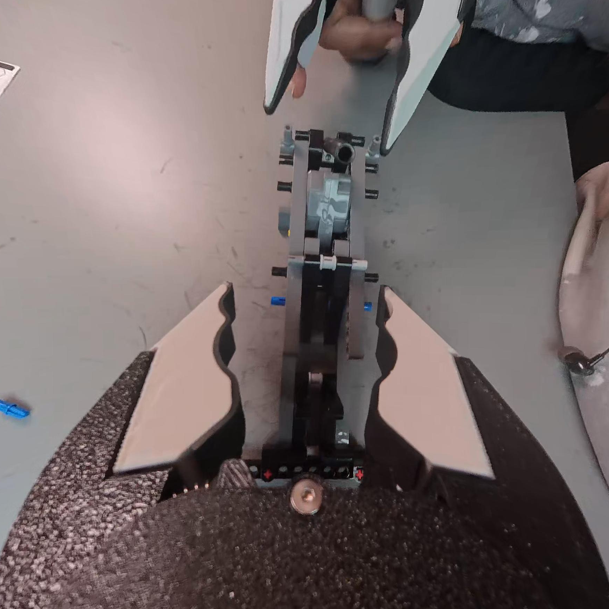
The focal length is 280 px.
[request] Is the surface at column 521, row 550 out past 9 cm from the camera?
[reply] No.
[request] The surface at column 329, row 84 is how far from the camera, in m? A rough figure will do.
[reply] ~0.24 m.
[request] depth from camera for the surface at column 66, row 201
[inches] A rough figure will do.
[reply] ~8 in.
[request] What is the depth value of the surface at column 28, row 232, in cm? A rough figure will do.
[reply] ~18 cm.
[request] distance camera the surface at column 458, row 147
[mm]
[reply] ~237 mm.
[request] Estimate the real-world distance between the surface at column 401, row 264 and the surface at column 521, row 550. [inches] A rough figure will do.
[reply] ~7 in.
